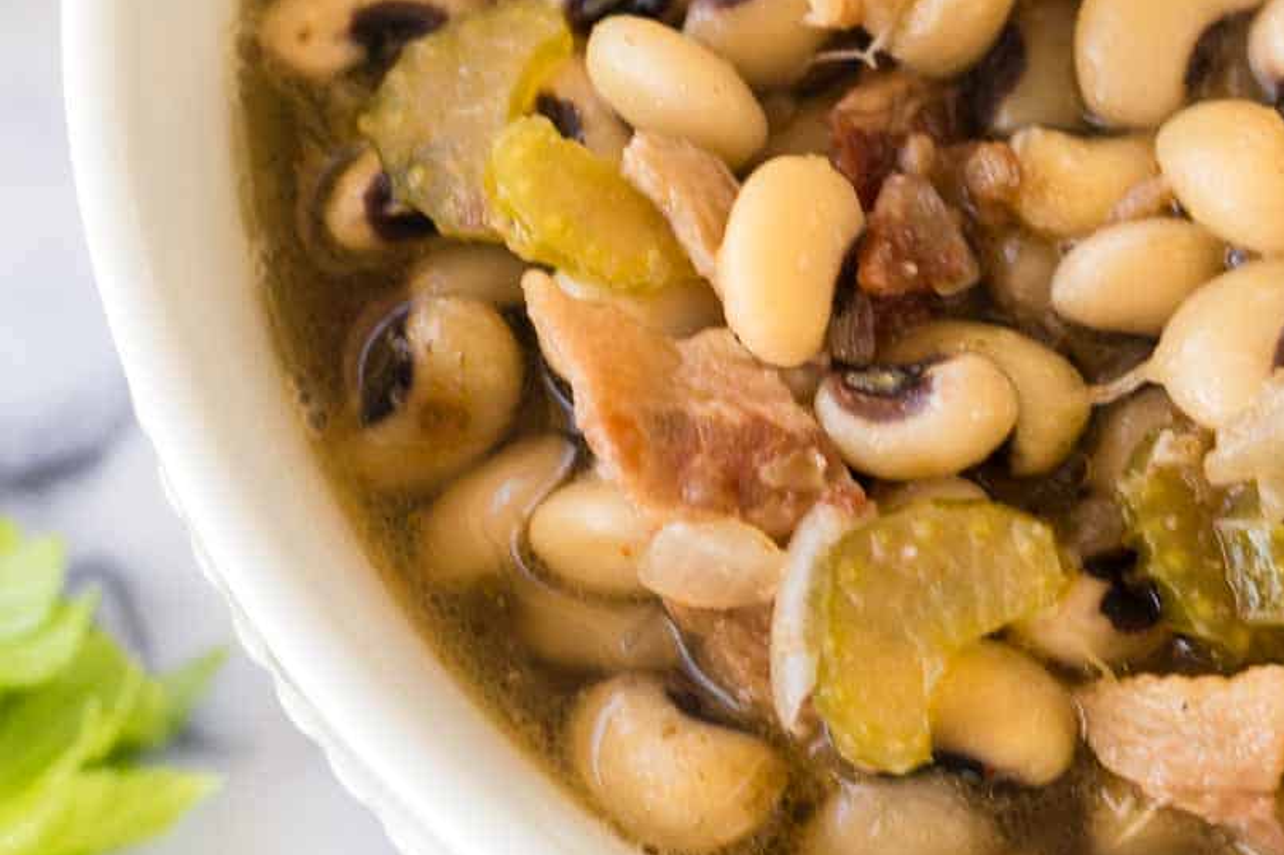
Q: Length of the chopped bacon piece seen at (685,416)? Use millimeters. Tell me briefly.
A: Around 19mm long.
